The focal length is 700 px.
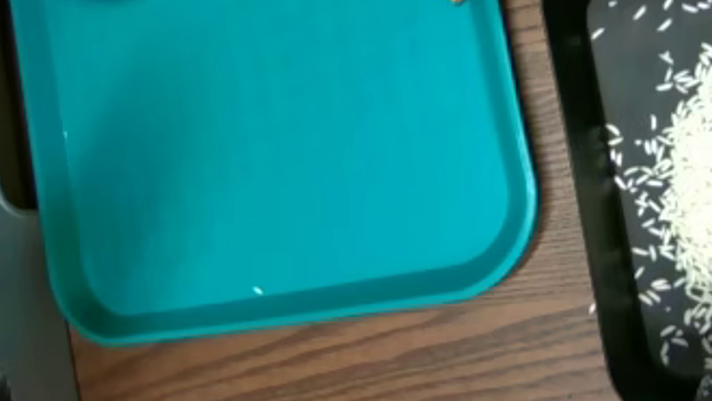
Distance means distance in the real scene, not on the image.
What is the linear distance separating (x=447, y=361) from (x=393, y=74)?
0.455ft

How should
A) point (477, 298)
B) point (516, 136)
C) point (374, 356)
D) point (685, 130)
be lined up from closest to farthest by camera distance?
point (685, 130), point (516, 136), point (477, 298), point (374, 356)

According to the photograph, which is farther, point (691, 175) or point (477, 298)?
point (477, 298)

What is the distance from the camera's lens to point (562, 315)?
31.0 centimetres

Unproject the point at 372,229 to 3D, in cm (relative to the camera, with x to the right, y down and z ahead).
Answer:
(0.8, 1.4, 34.8)

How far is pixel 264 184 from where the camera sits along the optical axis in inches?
14.76

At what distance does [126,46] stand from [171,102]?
4.9 centimetres

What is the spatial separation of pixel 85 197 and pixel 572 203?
0.295 metres

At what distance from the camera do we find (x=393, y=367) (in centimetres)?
35.0

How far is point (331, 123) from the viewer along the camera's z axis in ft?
1.159

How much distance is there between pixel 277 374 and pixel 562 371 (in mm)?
151

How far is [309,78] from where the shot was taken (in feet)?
1.173

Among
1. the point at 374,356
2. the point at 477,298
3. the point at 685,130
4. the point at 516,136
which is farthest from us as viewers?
the point at 374,356

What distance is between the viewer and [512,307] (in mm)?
320

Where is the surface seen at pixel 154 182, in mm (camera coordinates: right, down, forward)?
(-118, -11, 411)

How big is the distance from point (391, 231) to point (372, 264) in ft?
0.065

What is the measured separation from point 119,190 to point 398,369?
0.656 ft

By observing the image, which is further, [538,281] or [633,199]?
[538,281]

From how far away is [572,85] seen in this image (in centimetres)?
28.5

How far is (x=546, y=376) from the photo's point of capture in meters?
0.315

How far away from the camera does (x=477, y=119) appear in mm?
319

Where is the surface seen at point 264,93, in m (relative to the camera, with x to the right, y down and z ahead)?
(-0.049, -0.057, 0.371)
